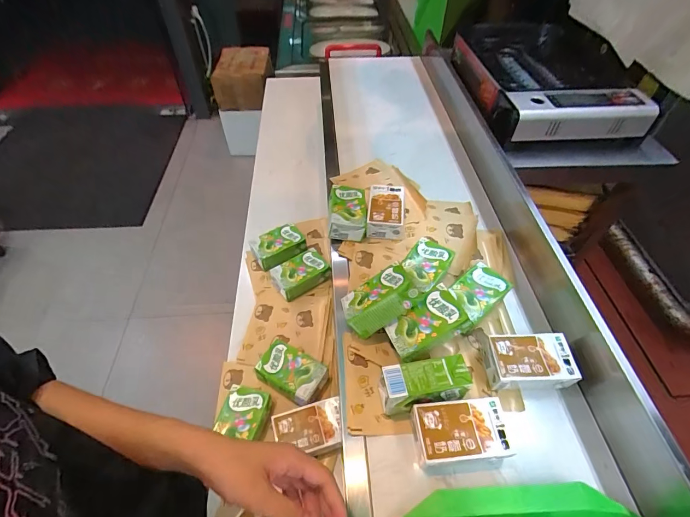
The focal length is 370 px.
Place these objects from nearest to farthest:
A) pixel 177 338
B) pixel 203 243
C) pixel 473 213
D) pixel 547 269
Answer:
pixel 547 269 → pixel 473 213 → pixel 177 338 → pixel 203 243

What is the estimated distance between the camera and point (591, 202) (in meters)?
0.984

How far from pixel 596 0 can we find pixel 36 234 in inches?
95.62

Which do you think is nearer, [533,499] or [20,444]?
[20,444]

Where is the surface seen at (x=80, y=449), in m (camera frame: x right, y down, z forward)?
(-0.199, 0.144, 0.276)

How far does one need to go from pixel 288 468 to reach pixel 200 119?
8.491 ft

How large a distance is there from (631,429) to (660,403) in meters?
1.048

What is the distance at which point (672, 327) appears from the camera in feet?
4.428

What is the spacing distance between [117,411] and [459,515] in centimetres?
36.9

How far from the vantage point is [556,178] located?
85.8cm

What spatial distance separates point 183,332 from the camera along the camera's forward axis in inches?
64.63

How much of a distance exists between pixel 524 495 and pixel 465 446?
76 millimetres

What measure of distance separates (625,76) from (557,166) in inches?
13.50

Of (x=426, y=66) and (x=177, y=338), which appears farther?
(x=177, y=338)

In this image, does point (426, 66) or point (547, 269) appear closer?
point (547, 269)

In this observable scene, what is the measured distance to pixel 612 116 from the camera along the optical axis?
0.777m

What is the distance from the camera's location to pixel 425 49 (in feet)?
4.713

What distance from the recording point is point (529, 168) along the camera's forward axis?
0.806 m

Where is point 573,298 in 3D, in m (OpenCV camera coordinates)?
(0.349, 0.061, 0.560)

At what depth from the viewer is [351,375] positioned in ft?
1.679

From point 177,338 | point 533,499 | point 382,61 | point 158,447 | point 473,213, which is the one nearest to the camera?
point 158,447

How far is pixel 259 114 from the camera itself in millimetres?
2049

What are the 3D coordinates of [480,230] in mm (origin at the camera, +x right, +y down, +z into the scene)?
(260, -54, 703)
